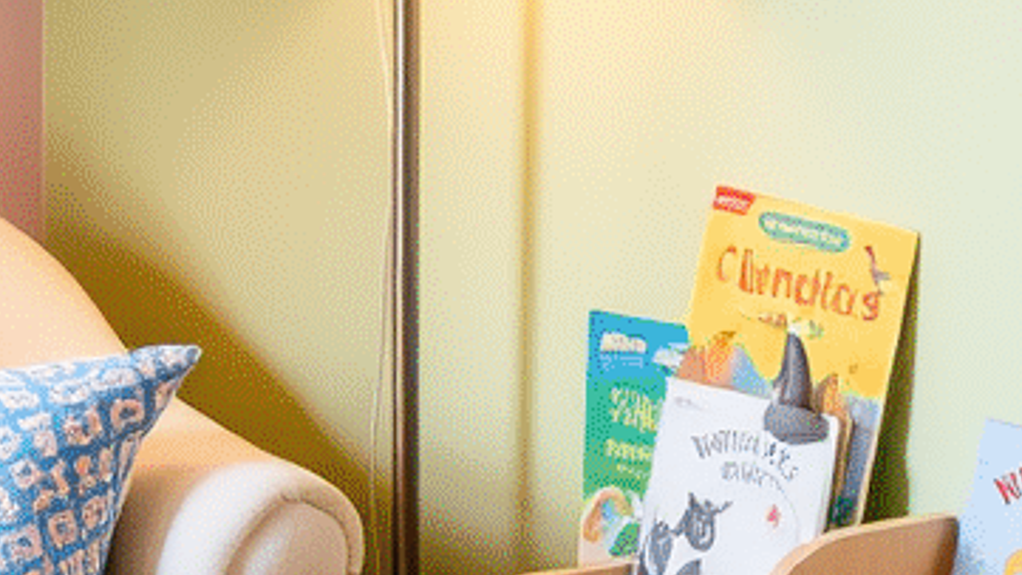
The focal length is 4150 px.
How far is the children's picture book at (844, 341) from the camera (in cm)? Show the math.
Endpoints: (897, 228), (835, 523)
Physical size ≈ 24.6 cm
Size in pixels = √((897 - 835)² + (523 - 228)²) = 301 px
Distance = focal length · physical size / size in pixels = 4150 · 24.6 / 301 = 339.2 cm
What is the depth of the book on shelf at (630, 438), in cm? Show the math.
Endpoints: (636, 315), (626, 558)
Physical size ≈ 21.0 cm
Size in pixels = √((636 - 626)² + (558 - 315)²) = 243 px
Distance = focal length · physical size / size in pixels = 4150 · 21.0 / 243 = 358.6 cm
